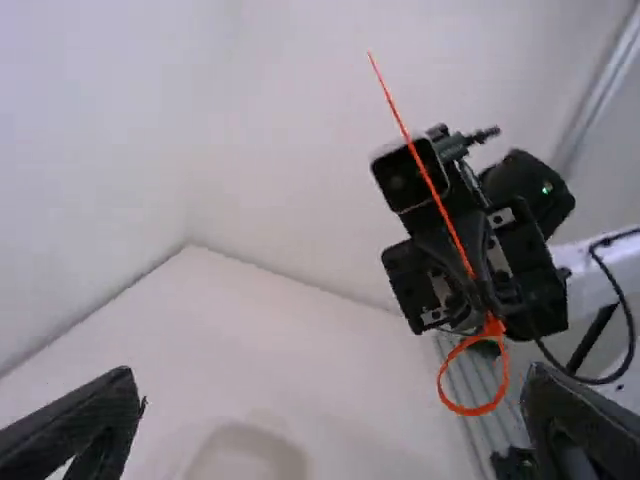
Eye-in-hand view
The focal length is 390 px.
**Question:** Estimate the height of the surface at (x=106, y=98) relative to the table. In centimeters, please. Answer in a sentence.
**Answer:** Its height is 34.7 centimetres.

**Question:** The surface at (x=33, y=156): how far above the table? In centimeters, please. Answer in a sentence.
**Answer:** Its height is 27.4 centimetres.

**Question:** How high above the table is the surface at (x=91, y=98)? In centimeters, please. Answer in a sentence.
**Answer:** Its height is 34.6 centimetres.

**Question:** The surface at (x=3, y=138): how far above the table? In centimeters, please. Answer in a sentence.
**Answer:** It's 29.7 centimetres up.

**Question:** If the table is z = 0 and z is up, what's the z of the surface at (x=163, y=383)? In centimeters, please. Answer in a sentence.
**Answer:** It's 0.0 centimetres up.

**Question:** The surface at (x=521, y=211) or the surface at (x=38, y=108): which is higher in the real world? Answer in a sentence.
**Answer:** The surface at (x=521, y=211) is higher.

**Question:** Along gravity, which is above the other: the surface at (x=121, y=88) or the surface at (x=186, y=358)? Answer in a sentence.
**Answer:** The surface at (x=121, y=88) is higher.

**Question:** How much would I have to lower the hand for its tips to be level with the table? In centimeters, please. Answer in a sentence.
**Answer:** I'd estimate 37.0 centimetres.

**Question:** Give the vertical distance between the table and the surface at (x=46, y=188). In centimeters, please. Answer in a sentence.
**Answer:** It's 23.1 centimetres up.

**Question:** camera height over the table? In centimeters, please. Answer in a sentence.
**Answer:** It's 43.0 centimetres up.

